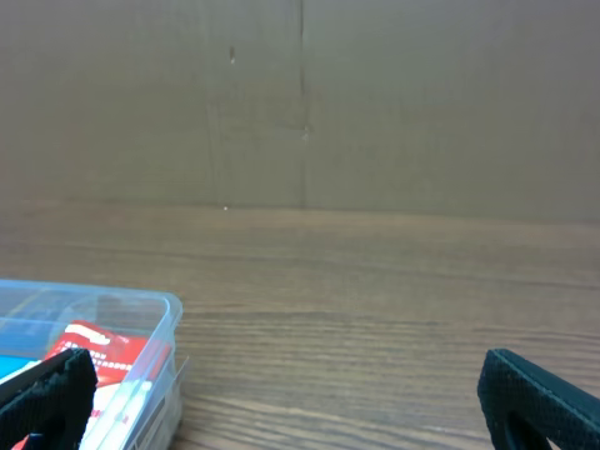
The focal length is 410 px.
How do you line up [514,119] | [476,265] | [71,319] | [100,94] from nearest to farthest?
[71,319] < [476,265] < [514,119] < [100,94]

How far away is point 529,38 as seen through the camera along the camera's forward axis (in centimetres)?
49.9

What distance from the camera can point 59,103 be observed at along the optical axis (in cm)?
62.8

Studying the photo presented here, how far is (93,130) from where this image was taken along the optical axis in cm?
64.1

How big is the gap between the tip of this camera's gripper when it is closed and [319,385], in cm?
25.3

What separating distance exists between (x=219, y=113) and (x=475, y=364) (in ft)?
1.52

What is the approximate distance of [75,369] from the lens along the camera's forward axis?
87 millimetres

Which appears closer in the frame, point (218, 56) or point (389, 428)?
point (389, 428)

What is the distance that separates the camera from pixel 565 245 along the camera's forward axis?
0.53m

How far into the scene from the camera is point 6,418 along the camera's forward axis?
0.07 metres

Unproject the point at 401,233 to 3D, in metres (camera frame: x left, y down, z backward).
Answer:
(-0.140, 0.011, -0.569)

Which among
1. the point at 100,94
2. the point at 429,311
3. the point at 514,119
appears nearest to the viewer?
the point at 429,311

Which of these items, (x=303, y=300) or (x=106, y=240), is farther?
(x=106, y=240)

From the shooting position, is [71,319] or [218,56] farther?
[218,56]

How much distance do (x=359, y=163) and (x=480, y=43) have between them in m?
0.21

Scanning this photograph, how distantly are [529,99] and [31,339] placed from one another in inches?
23.75

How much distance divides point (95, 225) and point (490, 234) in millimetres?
577

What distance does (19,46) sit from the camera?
59.6 cm

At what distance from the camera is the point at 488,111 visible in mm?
542

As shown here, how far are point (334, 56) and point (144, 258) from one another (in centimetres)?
36.5

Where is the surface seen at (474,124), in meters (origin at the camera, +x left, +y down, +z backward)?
(-0.233, -0.135, -0.552)

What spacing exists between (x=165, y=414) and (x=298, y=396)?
0.345 ft

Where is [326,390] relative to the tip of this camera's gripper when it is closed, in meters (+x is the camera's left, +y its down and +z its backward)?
(-0.026, 0.098, -0.230)

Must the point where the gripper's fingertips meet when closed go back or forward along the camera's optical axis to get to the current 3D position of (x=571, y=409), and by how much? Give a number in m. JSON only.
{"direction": "back", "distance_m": 0.028}

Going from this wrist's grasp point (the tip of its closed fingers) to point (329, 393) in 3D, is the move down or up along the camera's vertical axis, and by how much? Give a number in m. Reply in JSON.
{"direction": "down", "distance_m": 0.099}

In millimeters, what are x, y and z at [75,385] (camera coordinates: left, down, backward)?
(50, 35, -87)

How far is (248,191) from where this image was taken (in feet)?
2.13
